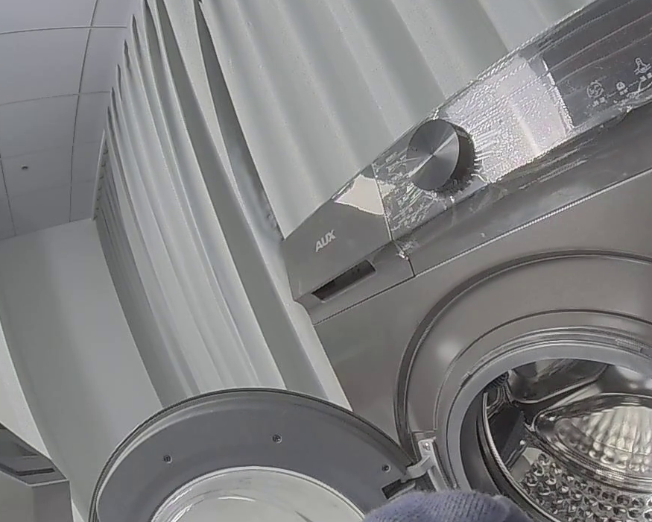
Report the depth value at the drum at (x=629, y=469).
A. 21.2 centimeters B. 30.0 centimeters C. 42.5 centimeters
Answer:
C
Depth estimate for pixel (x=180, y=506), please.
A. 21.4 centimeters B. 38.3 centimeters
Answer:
B
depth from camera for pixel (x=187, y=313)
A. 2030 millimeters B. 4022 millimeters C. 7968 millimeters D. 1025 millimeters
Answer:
A
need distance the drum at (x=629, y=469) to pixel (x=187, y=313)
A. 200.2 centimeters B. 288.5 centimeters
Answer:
A
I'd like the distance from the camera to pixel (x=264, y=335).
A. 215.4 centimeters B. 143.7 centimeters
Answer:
B
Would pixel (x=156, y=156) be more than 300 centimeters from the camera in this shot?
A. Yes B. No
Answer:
B
